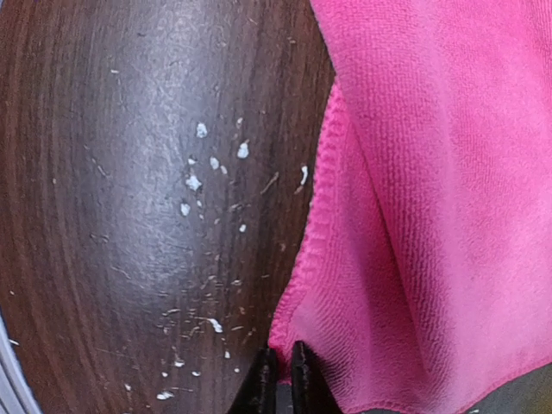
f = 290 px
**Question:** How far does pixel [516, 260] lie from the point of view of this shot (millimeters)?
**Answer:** 86 mm.

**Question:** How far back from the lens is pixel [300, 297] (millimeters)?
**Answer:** 83 mm.

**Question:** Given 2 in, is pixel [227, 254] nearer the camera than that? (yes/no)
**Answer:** No.

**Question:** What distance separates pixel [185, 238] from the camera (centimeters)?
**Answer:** 8.4 cm.

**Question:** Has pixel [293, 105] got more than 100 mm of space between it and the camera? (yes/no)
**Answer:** No.

